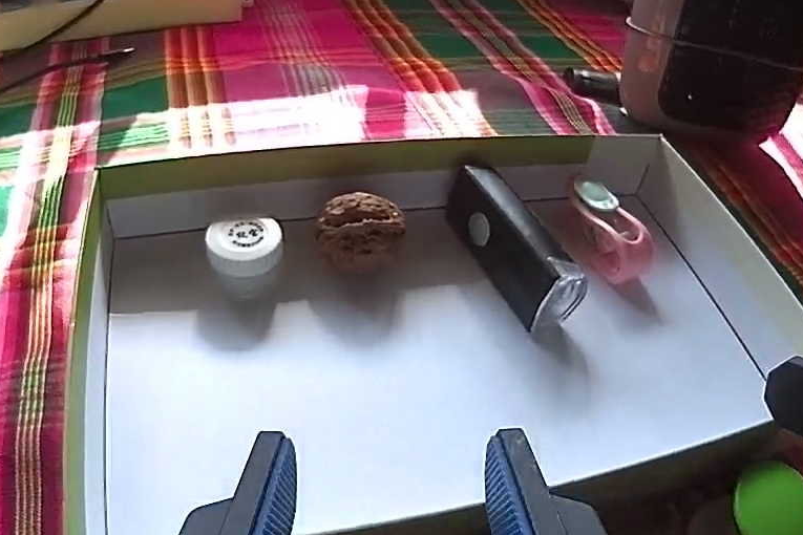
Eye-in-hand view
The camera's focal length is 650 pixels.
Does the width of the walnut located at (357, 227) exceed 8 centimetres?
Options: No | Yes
No
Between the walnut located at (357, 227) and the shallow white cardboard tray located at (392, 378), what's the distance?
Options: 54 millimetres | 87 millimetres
54 millimetres
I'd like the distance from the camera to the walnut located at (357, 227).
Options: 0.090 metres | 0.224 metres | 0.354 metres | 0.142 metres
0.224 metres
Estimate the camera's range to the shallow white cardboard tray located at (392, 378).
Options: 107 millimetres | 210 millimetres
210 millimetres
